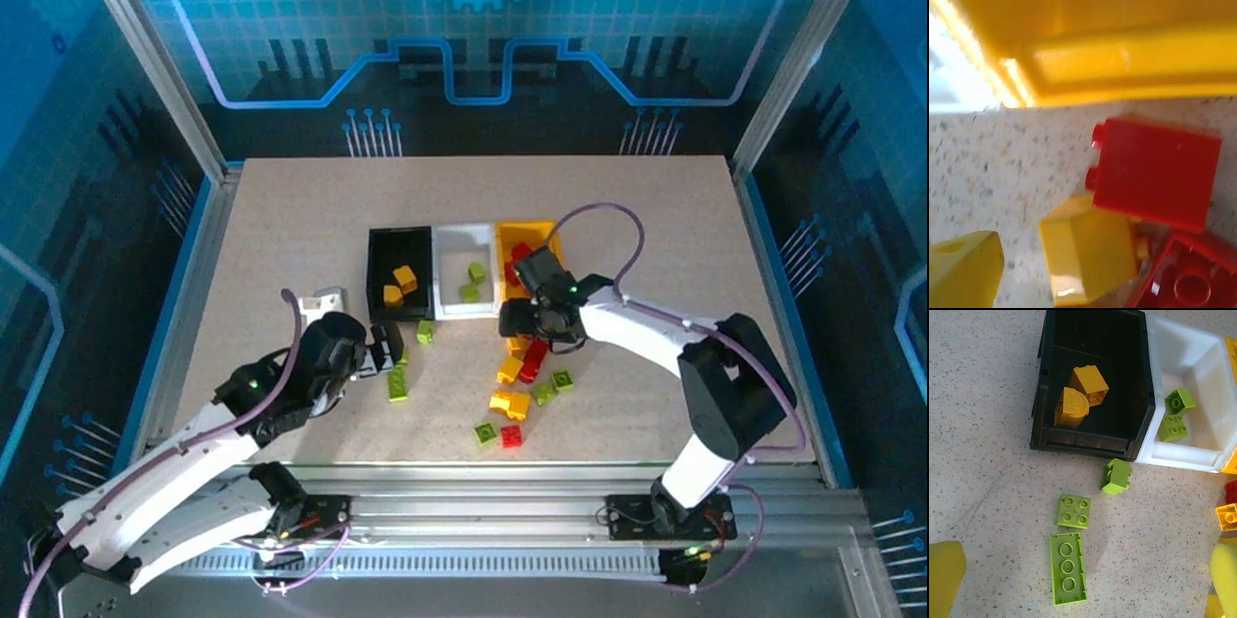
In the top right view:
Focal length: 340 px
[request] I'm teleoperating. How do I nudge the gripper in its own frame to get to the yellow bin at (x=1178, y=56) in centimetres? Use a full sentence.
[reply] The end effector reaches the yellow bin at (x=1178, y=56) with its fingertips after moving 1.3 cm to the right, 4.6 cm up and 3.0 cm forward.
[request] teleop check: sideways distance from claw to the yellow brick at (x=1087, y=250) in centimetres? Use a full sentence.
[reply] The sideways correction needed to align the end effector with the yellow brick at (x=1087, y=250) is 1.6 cm to the left.
[request] remaining fingertip advance to the red brick at (x=1154, y=172) in centimetres? Use a full sentence.
[reply] The forward offset of the red brick at (x=1154, y=172) from the gripper's fingertips along the approach axis is 2.4 cm.
[request] Suppose you drive the end effector forward by 4 cm. Would you still come up short of the yellow brick at (x=1087, y=250)?
[reply] no
[request] What is the lateral distance, with direction, from the gripper tips to the red brick at (x=1154, y=172) in centimetres? Use a full sentence.
[reply] The TCP must translate sideways to align with the red brick at (x=1154, y=172), by 0.7 cm to the right.
